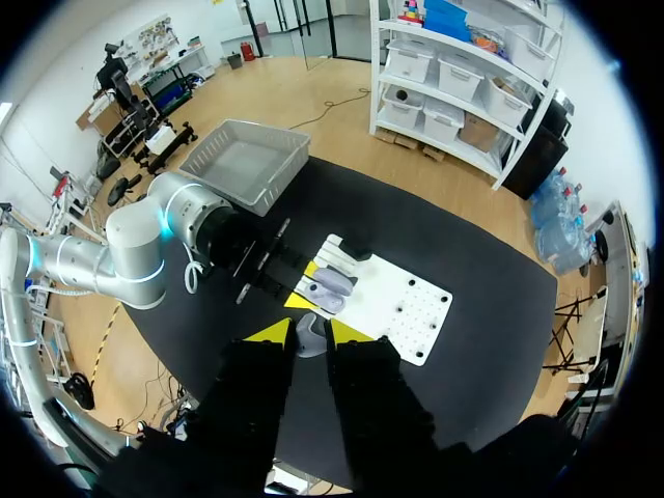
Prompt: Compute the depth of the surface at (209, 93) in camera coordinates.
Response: 2.559 m

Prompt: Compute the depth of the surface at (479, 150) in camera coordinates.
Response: 1.298 m

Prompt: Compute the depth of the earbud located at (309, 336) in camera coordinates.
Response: 0.098 m

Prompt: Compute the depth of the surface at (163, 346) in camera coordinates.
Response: 0.399 m

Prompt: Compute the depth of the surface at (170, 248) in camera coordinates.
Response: 0.502 m

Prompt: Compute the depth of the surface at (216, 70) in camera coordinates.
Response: 3.173 m

